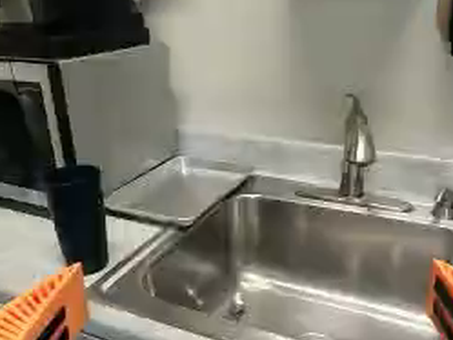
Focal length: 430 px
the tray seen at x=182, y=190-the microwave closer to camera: The microwave
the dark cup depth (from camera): 673 millimeters
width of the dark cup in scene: 77 millimeters
